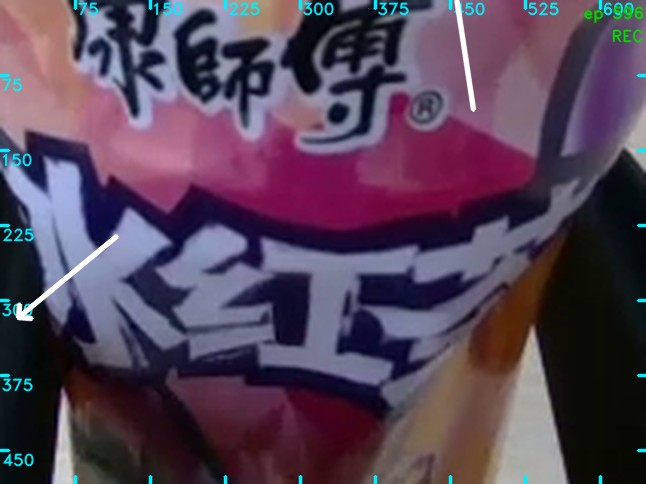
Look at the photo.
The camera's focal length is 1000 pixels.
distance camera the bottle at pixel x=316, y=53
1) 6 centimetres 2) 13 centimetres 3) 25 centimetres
1
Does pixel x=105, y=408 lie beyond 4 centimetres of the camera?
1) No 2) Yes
2
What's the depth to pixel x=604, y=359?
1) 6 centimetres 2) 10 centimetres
2
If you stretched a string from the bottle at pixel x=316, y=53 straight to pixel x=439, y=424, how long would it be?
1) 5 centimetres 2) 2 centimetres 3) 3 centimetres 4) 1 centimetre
1
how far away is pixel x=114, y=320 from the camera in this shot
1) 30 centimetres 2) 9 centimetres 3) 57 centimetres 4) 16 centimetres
2
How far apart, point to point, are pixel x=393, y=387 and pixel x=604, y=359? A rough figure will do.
2 centimetres
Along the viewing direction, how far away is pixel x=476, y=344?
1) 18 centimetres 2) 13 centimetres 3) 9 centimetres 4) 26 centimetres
3
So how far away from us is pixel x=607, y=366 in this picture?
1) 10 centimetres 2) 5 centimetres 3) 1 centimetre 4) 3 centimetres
1
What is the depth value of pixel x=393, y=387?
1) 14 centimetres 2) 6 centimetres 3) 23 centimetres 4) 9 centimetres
4
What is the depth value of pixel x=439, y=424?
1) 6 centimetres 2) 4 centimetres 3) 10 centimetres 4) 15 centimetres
3
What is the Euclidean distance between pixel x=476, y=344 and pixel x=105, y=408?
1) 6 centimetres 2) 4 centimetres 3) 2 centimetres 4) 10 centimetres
2
